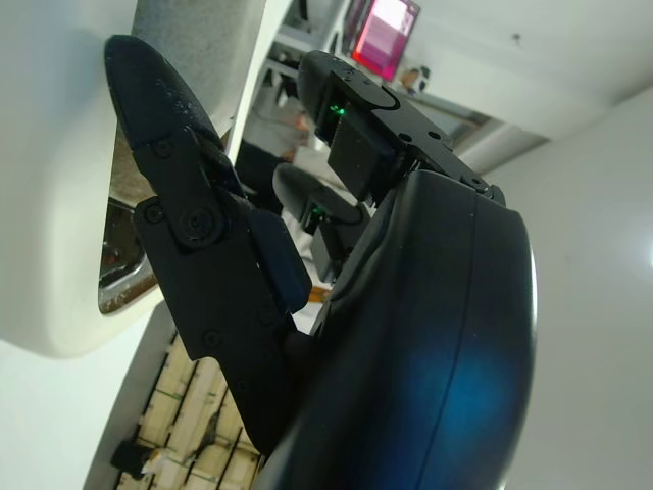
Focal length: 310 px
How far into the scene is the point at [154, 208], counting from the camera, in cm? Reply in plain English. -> From where the picture was taken, the point at [154, 208] is about 7.4 centimeters away.
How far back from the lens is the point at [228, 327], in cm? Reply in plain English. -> The z-distance from the camera to the point at [228, 327] is 7.1 centimeters.
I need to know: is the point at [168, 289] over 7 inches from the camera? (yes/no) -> no
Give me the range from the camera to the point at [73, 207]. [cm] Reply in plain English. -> The z-distance from the camera to the point at [73, 207] is 9.4 centimeters.
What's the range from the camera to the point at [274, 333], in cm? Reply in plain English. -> The depth of the point at [274, 333] is 7.1 centimeters.
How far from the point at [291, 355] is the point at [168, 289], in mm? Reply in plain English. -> Measured in 3D, the distance from the point at [168, 289] to the point at [291, 355] is 32 millimeters.
